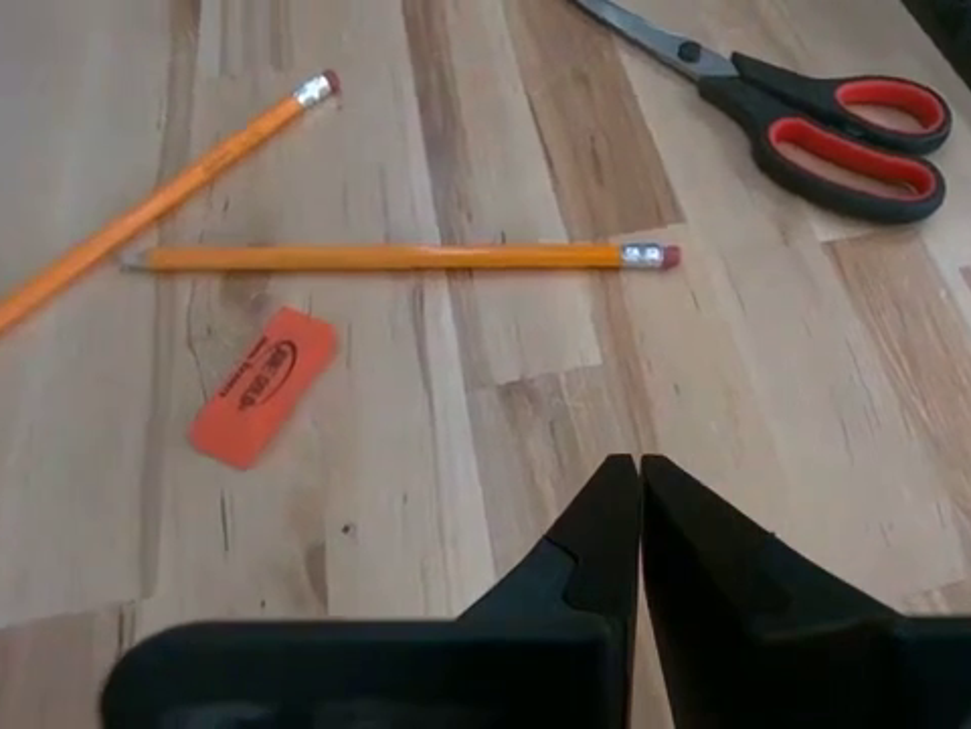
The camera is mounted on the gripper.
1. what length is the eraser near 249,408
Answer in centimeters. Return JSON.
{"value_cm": 4.9}
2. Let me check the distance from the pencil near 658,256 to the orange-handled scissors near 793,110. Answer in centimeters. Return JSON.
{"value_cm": 8.9}
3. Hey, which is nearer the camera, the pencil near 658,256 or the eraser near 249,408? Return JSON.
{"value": "eraser"}
